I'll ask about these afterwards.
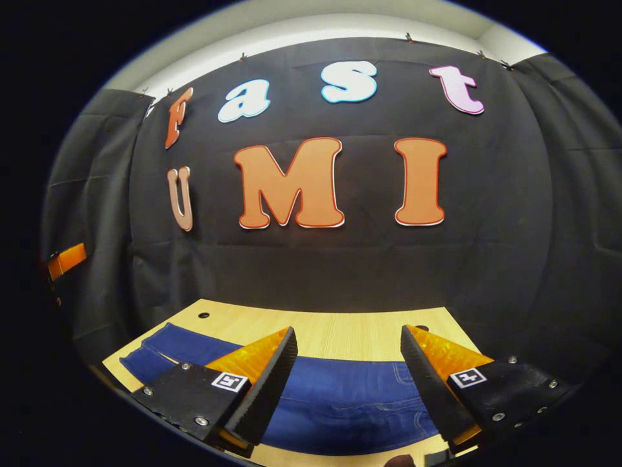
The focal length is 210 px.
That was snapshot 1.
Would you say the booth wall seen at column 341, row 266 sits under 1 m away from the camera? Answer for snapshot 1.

yes

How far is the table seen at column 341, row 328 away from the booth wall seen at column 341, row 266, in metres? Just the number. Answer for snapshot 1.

0.223

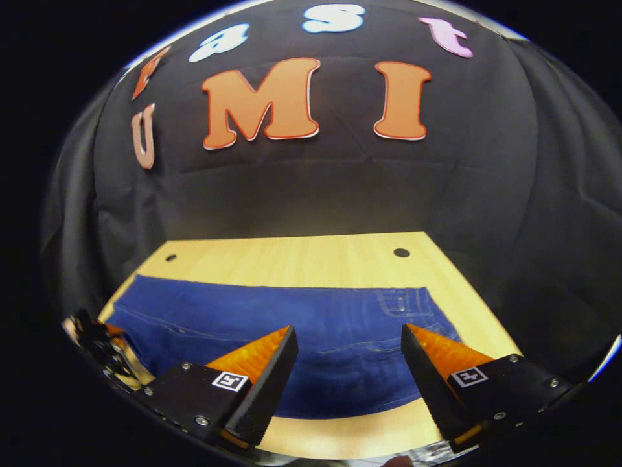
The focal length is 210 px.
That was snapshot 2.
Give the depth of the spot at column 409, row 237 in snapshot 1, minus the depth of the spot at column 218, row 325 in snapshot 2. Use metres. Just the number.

0.202

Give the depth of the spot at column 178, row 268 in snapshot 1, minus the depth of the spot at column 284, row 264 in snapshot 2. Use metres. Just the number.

0.215

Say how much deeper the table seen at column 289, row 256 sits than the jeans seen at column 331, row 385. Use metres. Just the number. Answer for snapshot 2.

0.353

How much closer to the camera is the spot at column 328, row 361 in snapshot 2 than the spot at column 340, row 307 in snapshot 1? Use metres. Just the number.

0.384

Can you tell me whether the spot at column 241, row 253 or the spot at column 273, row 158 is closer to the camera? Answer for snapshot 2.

spot at column 273, row 158

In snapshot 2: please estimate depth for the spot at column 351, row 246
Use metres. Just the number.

0.603

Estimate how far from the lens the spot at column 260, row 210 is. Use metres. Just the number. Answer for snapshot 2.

0.628

